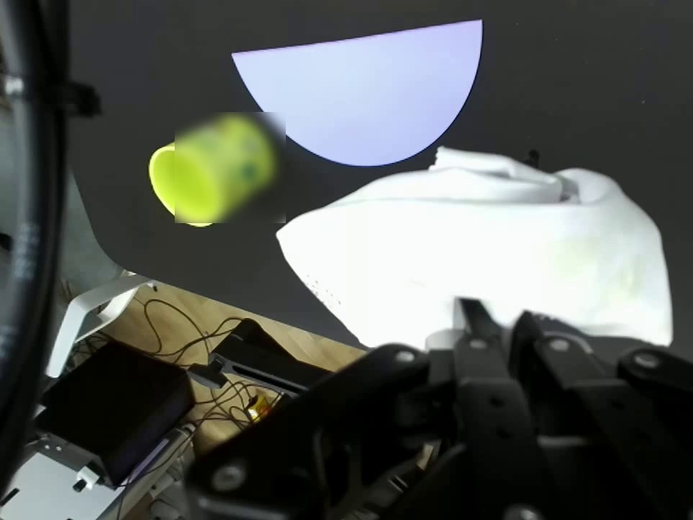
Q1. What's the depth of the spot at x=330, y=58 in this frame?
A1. Depth: 50.1cm.

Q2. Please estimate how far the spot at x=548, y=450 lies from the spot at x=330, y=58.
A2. They're about 47.0cm apart.

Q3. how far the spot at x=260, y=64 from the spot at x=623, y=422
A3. Approximately 52.4cm.

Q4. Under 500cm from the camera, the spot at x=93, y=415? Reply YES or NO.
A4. YES

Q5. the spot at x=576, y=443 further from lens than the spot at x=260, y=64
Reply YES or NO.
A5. NO

